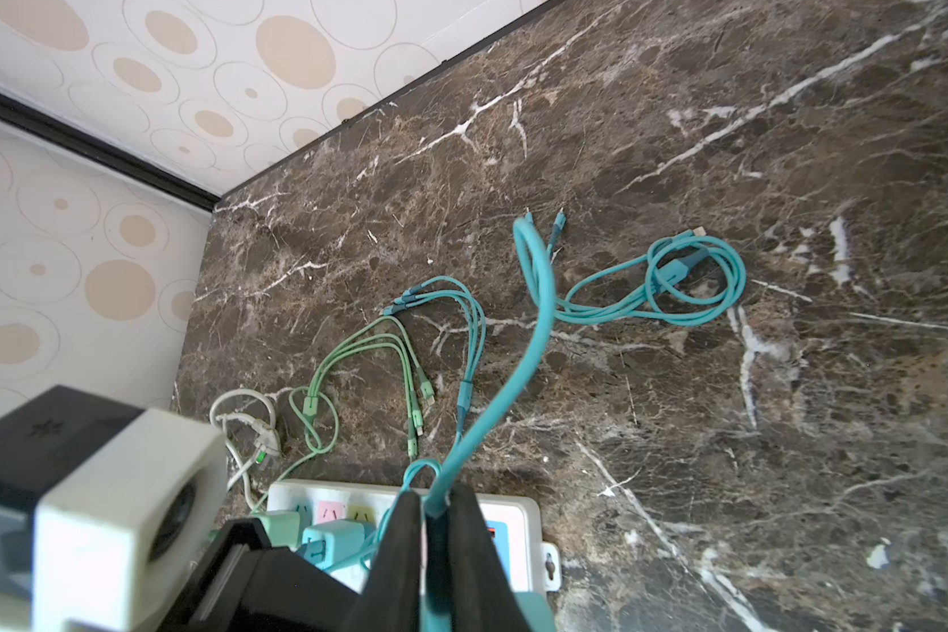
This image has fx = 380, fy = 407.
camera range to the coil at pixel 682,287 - 0.271 m.
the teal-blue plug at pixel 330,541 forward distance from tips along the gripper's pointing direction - 0.119 m.
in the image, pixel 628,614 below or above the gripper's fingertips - Below.
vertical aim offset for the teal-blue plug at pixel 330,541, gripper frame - 0.204 m down.
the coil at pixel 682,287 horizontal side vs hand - Right.
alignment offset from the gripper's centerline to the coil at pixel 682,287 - 0.174 m right, 0.032 m down.
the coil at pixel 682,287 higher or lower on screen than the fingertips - Higher.
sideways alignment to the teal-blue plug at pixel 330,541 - 0.081 m left.
